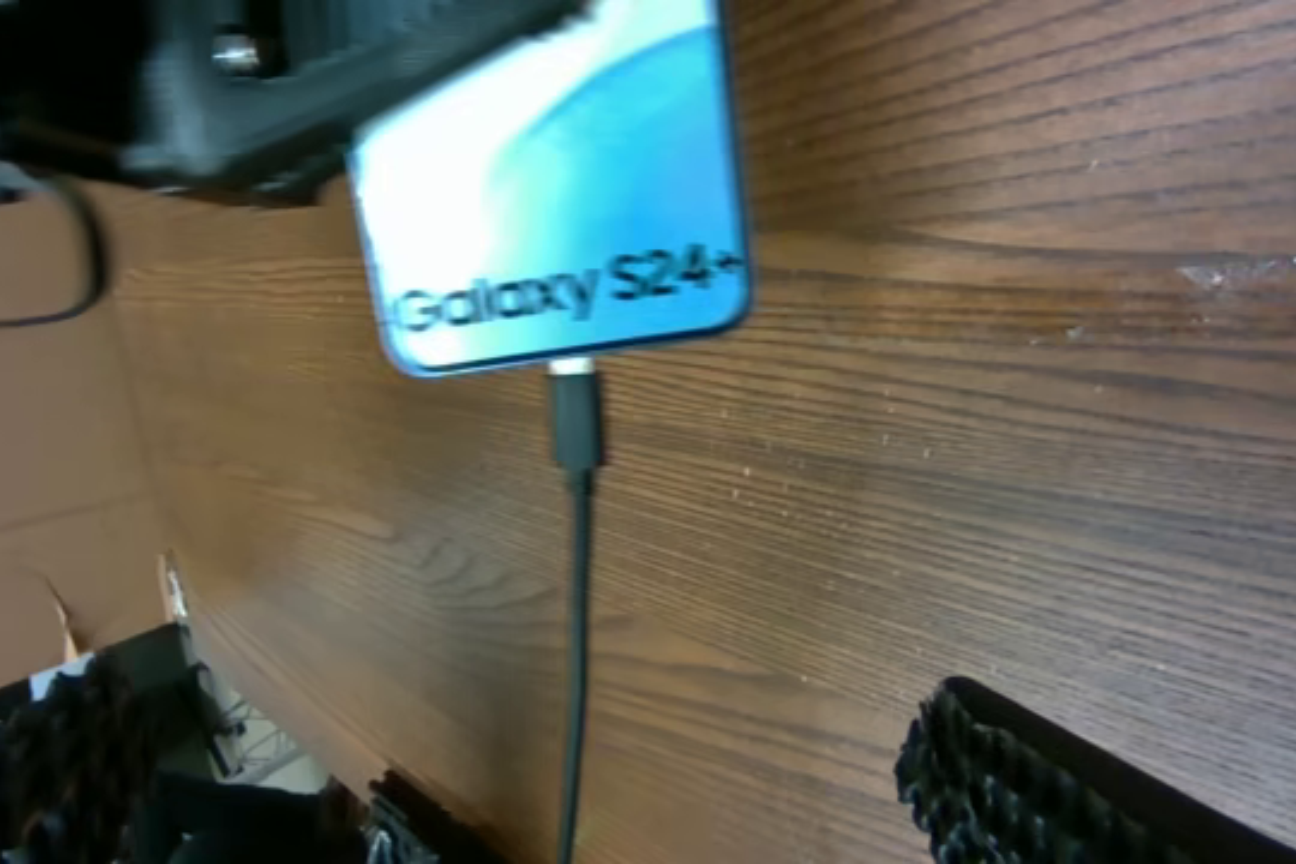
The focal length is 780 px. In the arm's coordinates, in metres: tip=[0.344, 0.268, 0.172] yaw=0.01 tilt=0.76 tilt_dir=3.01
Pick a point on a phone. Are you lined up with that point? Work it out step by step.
Phone: at (548, 188)
Where the gripper would land if it went straight down: (995, 403)
Error right in the picture ≈ -0.056 m
Error up in the picture ≈ 0.059 m
Picture right, in the arm's axes = (cos(yaw), sin(yaw)) = (cos(0.01), sin(0.01)) = (1.000, 0.010)
Picture up, in the arm's axes = (-sin(yaw), cos(yaw)) = (-0.010, 1.000)
Move = error right × picture right + error up × picture up = -0.056 × (1.000, 0.010) + 0.059 × (-0.010, 1.000) = (-0.057, 0.058) m
New position = tip + move = (0.344, 0.268) + (-0.057, 0.058) = (0.287, 0.326) m
Length of the move = √((-0.057)² + 0.058²) = 0.081 m
Lined up (within 0.02 m)? 0.081 ≥ 0.02, so no
